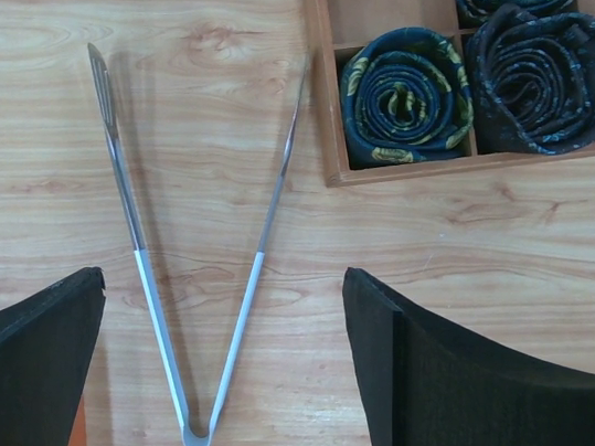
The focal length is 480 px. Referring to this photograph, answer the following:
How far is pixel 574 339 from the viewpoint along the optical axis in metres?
0.376

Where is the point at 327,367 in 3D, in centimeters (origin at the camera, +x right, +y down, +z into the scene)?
(2.1, 10.5, 35.3)

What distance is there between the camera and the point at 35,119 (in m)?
0.331

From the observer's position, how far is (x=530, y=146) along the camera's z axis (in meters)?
0.299

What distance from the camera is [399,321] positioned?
0.337 ft

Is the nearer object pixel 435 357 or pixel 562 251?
pixel 435 357

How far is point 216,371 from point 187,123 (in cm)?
18.4

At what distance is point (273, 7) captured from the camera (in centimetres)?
35.5

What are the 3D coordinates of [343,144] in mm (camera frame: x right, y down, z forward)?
(29, -51, 310)

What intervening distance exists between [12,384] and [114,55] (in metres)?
0.309

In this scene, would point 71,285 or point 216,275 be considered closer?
point 71,285

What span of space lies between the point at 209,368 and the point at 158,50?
23.9cm

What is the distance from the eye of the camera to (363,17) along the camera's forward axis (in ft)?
1.180

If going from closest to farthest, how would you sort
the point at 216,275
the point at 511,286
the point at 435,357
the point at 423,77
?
the point at 435,357, the point at 423,77, the point at 216,275, the point at 511,286

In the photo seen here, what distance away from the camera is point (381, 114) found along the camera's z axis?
0.324m

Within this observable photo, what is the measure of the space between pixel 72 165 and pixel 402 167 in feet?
0.766

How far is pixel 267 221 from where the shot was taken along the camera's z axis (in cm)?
34.6

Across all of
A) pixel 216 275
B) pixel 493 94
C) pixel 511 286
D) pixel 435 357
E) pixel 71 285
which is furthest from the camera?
pixel 511 286

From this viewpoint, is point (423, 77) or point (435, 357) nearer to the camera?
point (435, 357)

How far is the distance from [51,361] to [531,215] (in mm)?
357

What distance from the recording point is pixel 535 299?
37.4 centimetres

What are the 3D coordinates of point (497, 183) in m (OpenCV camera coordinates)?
(0.147, -0.029, 0.373)

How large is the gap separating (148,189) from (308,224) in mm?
121
